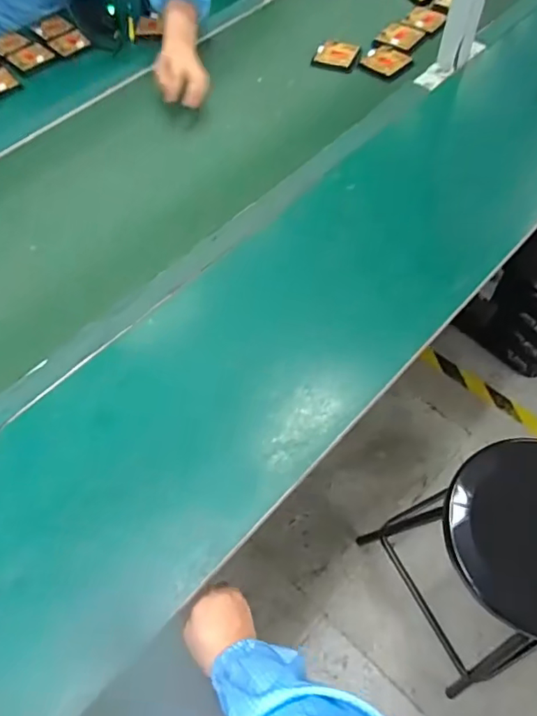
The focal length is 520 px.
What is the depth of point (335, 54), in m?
0.998
